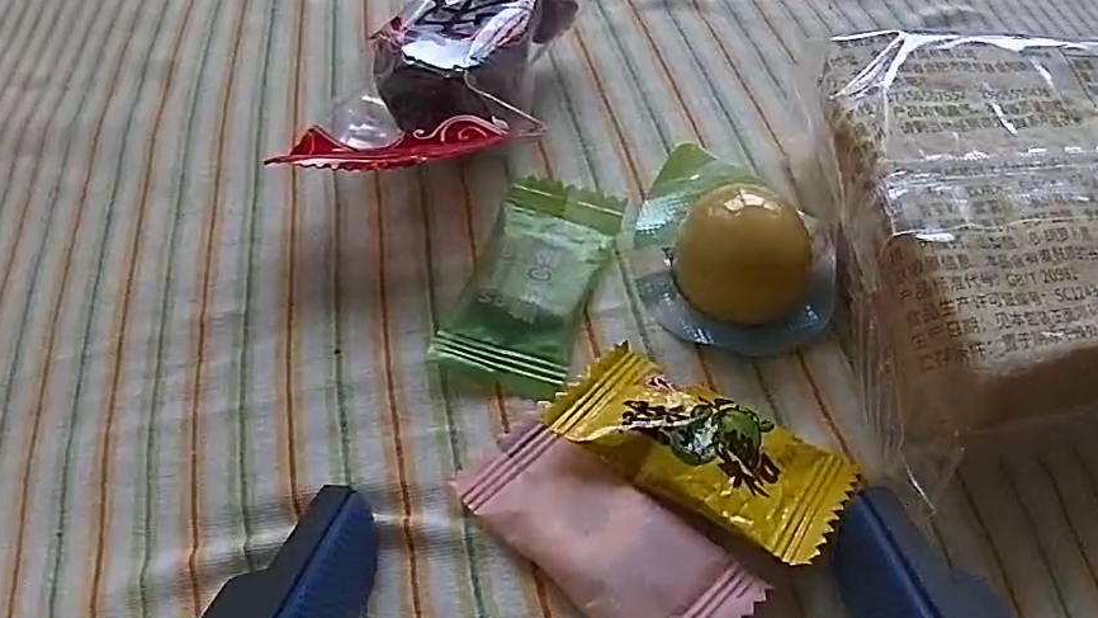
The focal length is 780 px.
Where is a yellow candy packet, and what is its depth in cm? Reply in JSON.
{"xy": [706, 453], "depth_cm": 11.5}
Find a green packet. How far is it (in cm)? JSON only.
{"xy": [529, 288], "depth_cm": 14.3}
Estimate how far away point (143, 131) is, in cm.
16.6
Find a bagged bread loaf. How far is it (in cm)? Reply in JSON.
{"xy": [1042, 237], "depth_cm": 11.7}
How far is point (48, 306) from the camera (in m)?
0.133
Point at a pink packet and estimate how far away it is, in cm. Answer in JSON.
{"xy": [611, 555], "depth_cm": 11.0}
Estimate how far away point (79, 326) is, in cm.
13.1
